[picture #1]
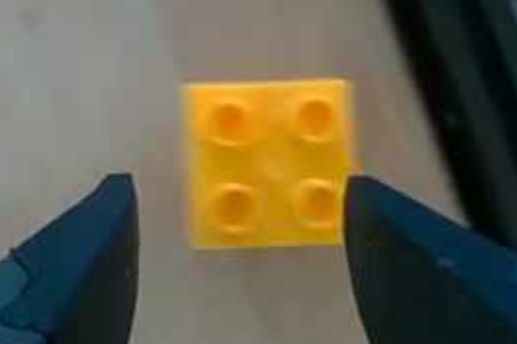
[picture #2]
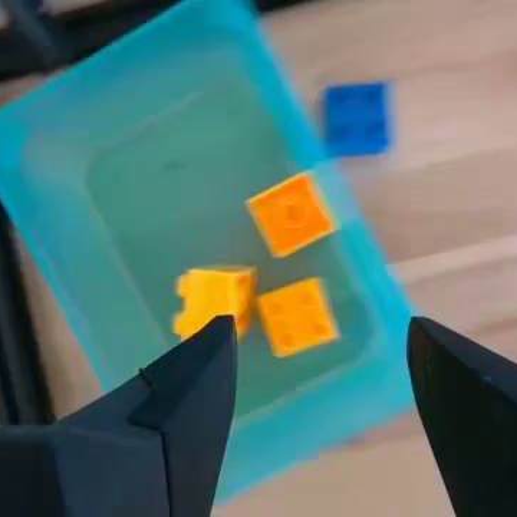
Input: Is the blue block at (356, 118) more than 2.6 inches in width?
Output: No
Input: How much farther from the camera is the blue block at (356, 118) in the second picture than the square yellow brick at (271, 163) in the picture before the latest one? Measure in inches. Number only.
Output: 3.7
